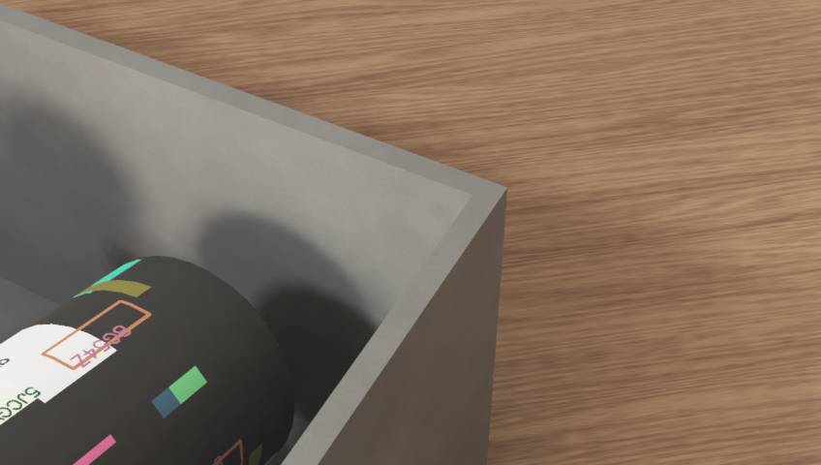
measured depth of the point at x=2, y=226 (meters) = 0.483
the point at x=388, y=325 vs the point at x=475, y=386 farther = point at x=475, y=386
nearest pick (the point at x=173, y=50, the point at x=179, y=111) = point at x=179, y=111
